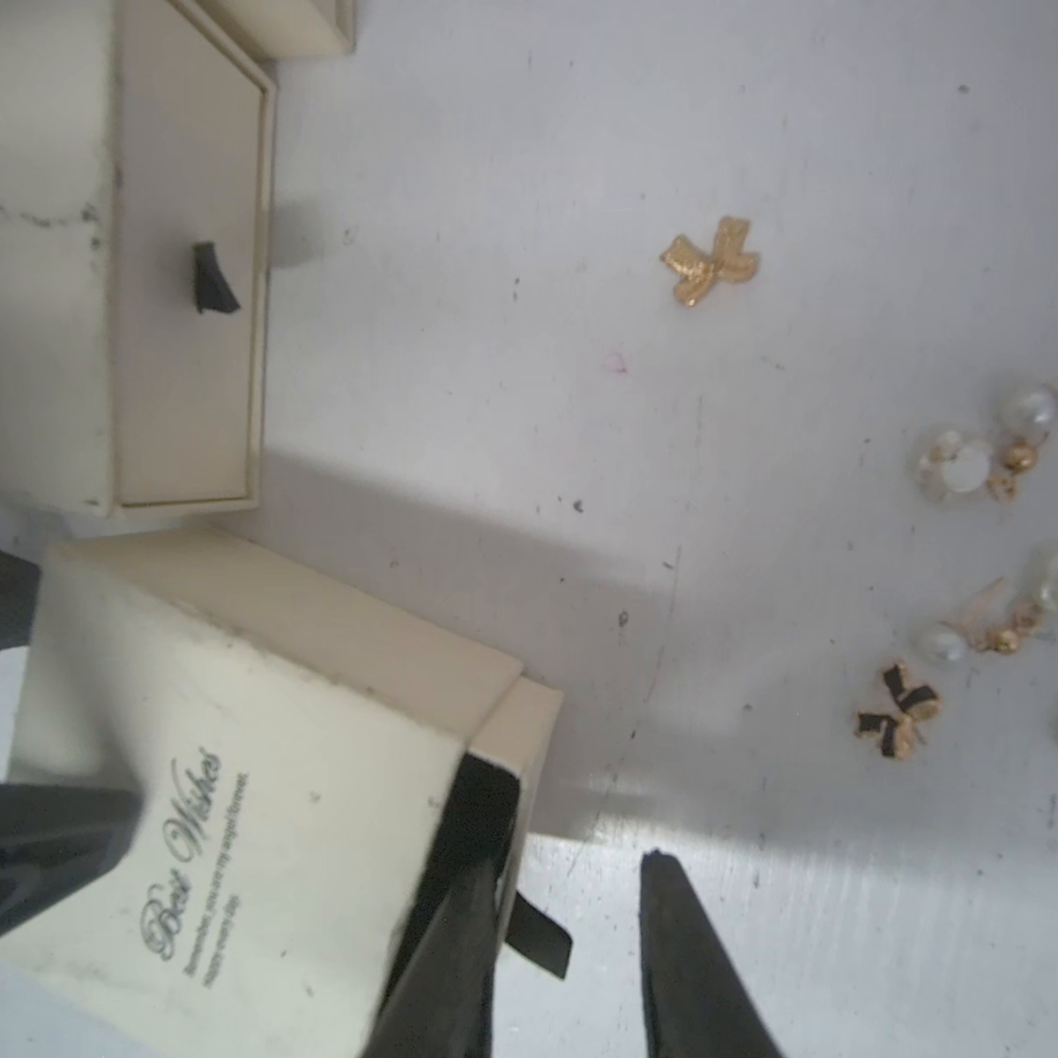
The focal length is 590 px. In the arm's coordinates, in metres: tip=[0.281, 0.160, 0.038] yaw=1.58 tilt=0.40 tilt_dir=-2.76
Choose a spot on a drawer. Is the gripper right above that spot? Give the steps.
Drawer: at (538, 715)
Spot straight below the gripper: (558, 794)
Gap right in the picture ~ -0.003 m
Gap up in the picture ~ 0.021 m
Picture right, in the arm's axes = (cos(yaw), sin(yaw)) = (cos(1.58), sin(1.58)) = (-0.009, 1.000)
Picture up, in the arm's axes = (-sin(yaw), cos(yaw)) = (-1.000, -0.009)
Move = gap right * picture right + gap up * picture up = -0.003 * (-0.009, 1.000) + 0.021 * (-1.000, -0.009) = (-0.021, -0.003) m
New position = tip + move = (0.281, 0.160) + (-0.021, -0.003) = (0.260, 0.157) m
Distance to move = sqrt((-0.021)**2 + (-0.003)**2) = 0.021 m
Lined up (within 0.02 m)? 0.021 >= 0.02, so no
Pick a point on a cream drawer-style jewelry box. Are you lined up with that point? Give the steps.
Cream drawer-style jewelry box: at (242, 778)
Spot straight below the gripper: (558, 794)
Gap right in the picture ~ -0.048 m
Gap up in the picture ~ 0.015 m
Picture right, in the arm's axes = (cos(yaw), sin(yaw)) = (cos(1.58), sin(1.58)) = (-0.009, 1.000)
Picture up, in the arm's axes = (-sin(yaw), cos(yaw)) = (-1.000, -0.009)
Move = gap right * picture right + gap up * picture up = -0.048 * (-0.009, 1.000) + 0.015 * (-1.000, -0.009) = (-0.015, -0.048) m
New position = tip + move = (0.281, 0.160) + (-0.015, -0.048) = (0.266, 0.112) m
Distance to move = sqrt((-0.015)**2 + (-0.048)**2) = 0.050 m
Lined up (within 0.02 m)? 0.050 >= 0.02, so no
